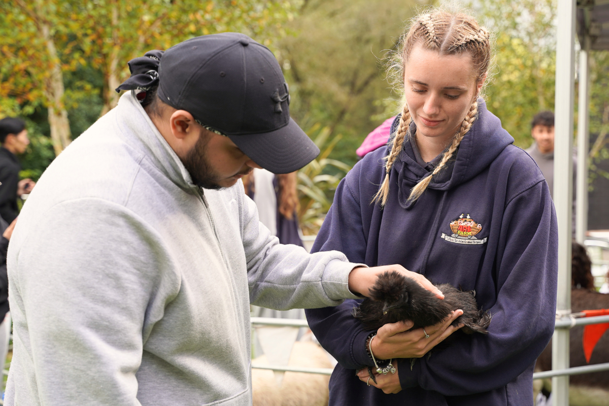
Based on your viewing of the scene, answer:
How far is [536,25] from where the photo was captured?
34.6 feet

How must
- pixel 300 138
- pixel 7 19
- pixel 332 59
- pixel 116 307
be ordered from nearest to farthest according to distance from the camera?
pixel 116 307 < pixel 300 138 < pixel 7 19 < pixel 332 59

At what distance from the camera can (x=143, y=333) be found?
4.57 ft

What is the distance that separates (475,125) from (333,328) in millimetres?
885

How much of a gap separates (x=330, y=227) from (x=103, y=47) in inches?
265

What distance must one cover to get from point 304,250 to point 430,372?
634 mm

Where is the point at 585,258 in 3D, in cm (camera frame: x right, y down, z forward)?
(221, 43, 417)

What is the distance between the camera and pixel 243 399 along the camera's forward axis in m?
1.71

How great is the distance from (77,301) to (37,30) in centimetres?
759

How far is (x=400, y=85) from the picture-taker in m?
2.16

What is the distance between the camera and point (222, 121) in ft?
4.65

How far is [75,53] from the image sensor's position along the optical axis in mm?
8133

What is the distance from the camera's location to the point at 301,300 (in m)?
1.93

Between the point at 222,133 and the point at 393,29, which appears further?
the point at 393,29

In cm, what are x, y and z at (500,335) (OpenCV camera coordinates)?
(61, 42, 167)

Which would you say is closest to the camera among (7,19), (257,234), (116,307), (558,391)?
(116,307)

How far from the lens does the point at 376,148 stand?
7.75ft

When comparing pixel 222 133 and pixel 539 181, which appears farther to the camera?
pixel 539 181

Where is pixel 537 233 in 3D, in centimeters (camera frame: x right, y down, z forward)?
(73, 10, 167)

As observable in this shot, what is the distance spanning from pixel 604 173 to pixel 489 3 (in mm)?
6254

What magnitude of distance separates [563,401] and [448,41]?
8.00ft

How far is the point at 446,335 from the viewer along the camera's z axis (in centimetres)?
173

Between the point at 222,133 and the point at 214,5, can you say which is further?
the point at 214,5
